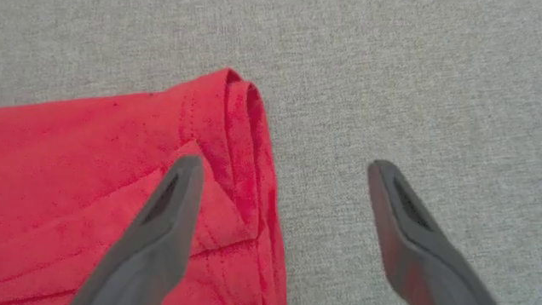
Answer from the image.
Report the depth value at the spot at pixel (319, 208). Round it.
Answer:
About 17 centimeters.
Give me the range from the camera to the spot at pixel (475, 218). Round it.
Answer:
About 17 centimeters.
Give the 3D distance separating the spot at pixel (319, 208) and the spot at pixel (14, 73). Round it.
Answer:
About 17 centimeters.
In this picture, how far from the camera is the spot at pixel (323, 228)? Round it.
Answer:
About 17 centimeters.
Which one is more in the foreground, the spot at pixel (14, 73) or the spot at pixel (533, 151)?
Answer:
The spot at pixel (533, 151).
